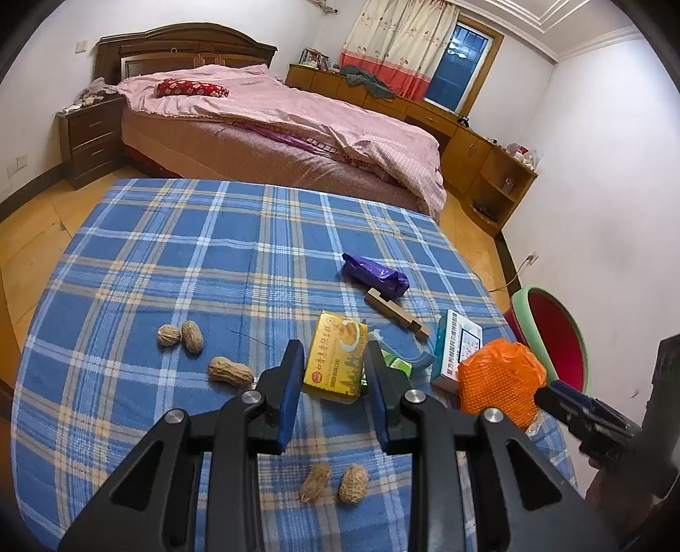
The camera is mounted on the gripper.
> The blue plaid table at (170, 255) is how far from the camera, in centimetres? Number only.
22.2
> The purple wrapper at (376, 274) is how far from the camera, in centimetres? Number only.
26.4
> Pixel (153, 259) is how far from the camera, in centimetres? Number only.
21.1
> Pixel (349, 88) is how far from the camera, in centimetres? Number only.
257.3
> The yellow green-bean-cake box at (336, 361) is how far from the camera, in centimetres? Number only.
12.0
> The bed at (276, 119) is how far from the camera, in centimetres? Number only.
87.2
